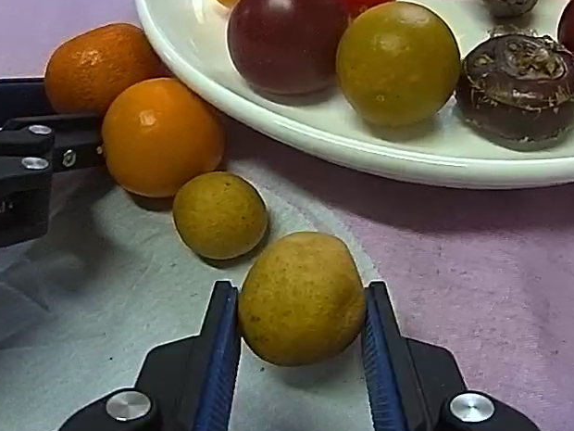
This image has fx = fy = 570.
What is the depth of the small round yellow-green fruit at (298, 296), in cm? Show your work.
Real size ≈ 2.7 cm
Edge pixels: (282, 238), (317, 361)
Size in the image = √((317 - 282)² + (361 - 238)²) = 128 px
Depth = focal length × real size / size in the image = 570 × 2.7 / 128 = 12.0 cm
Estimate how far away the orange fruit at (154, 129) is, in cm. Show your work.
Real size ≈ 3.3 cm
Edge pixels: (128, 89), (186, 180)
Size in the image = √((186 - 128)² + (180 - 89)²) = 108 px
Depth = focal length × real size / size in the image = 570 × 3.3 / 108 = 17.4 cm
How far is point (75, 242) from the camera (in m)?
0.176
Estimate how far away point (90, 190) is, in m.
0.190
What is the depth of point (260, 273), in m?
0.116
